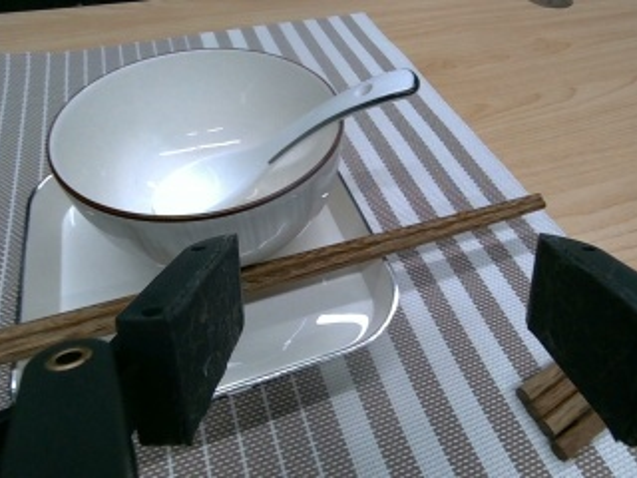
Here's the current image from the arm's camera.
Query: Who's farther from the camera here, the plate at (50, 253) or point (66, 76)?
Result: Point (66, 76)
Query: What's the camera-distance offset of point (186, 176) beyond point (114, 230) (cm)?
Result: 7 centimetres
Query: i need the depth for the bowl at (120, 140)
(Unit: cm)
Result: 20 centimetres
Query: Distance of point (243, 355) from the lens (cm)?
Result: 18 centimetres
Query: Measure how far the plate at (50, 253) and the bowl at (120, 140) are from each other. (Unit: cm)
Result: 6 centimetres
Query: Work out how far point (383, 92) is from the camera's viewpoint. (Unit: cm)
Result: 17 centimetres
